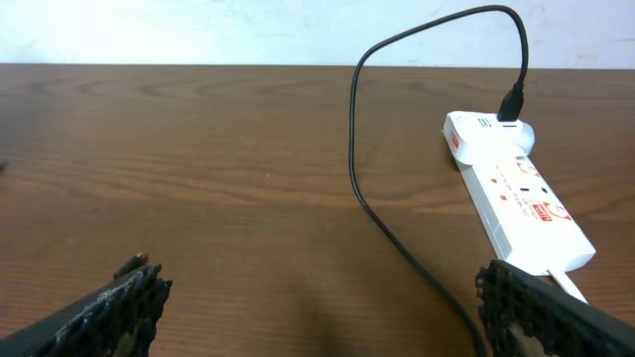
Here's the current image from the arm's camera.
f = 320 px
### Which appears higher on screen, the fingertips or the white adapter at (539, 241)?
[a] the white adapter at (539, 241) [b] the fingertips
[a]

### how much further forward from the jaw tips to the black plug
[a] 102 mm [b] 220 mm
[b]

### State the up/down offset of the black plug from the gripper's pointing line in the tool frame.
up: 14 mm

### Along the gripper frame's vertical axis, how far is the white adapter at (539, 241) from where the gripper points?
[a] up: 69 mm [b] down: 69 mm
[b]

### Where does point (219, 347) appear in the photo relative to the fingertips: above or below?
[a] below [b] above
[a]

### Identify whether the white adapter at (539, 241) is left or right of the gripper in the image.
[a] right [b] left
[a]

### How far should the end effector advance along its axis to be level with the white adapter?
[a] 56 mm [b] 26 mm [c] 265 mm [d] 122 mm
[d]

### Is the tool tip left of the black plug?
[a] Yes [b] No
[a]

